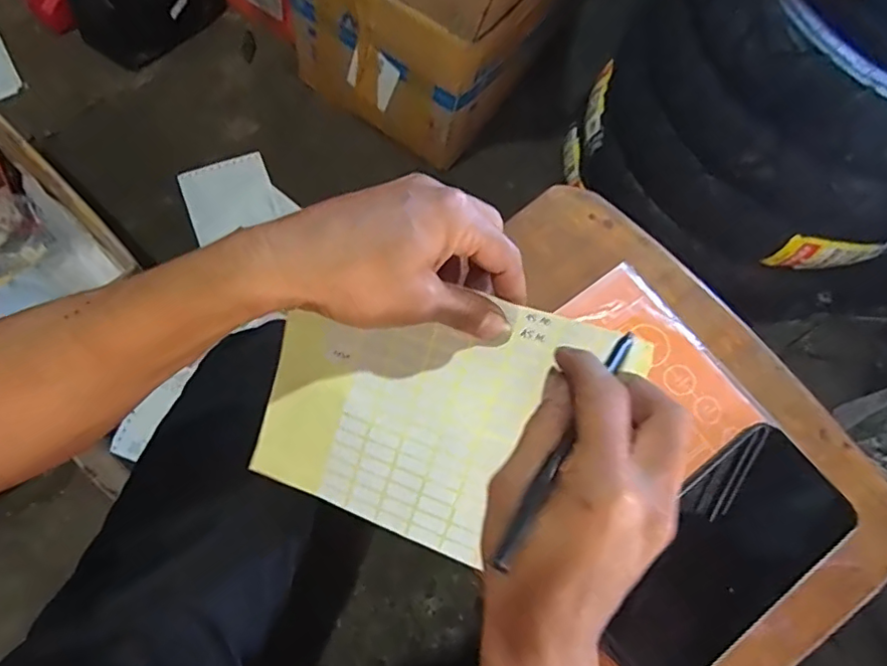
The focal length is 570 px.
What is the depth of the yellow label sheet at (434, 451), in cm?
34.7
